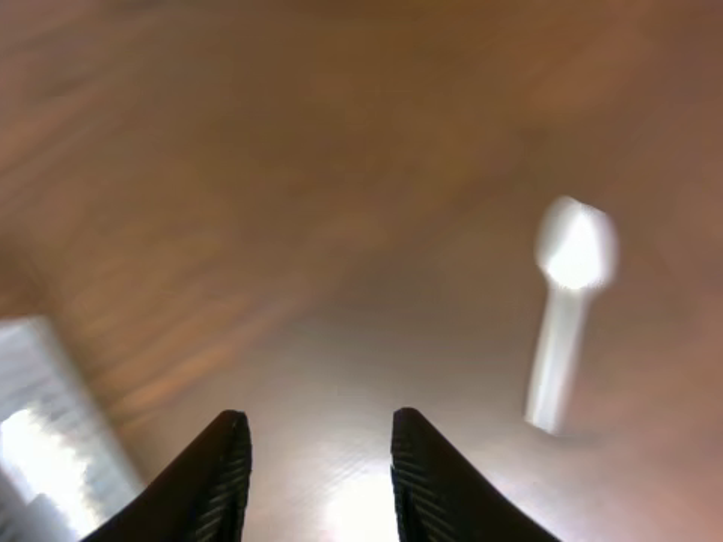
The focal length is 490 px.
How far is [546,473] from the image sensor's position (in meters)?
0.39

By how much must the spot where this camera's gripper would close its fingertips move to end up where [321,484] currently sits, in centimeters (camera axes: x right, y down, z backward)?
(-2.2, 13.3, -28.8)

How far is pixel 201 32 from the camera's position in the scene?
0.35 m

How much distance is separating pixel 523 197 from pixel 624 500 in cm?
24.0

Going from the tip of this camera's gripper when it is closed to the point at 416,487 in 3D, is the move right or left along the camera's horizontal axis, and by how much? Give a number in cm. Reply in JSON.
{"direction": "right", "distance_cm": 1.8}

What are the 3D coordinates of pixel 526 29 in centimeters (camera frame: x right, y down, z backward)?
(11.7, -17.3, -36.0)

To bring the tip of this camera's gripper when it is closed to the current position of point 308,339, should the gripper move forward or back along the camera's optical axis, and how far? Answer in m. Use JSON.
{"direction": "forward", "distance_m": 0.280}

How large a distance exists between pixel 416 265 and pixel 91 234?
0.834 feet

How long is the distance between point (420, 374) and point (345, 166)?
16.6 cm

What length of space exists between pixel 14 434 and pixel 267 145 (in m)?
0.31

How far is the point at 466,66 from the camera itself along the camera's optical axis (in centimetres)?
36.1

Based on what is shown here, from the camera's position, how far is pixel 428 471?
0.07 metres

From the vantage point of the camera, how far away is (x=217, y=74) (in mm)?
357

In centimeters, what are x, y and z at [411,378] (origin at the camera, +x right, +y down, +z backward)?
(3.7, 8.2, -37.7)

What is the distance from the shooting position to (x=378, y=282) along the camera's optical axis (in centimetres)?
37.2

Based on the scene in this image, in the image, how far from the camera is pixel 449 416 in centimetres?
38.0

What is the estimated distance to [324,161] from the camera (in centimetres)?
36.4

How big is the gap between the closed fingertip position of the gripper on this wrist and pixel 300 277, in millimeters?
280

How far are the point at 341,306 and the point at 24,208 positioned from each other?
263 mm

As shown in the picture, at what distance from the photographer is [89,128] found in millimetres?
358

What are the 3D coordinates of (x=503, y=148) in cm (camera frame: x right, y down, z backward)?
(10.2, -8.9, -36.6)

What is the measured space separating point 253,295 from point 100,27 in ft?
0.78
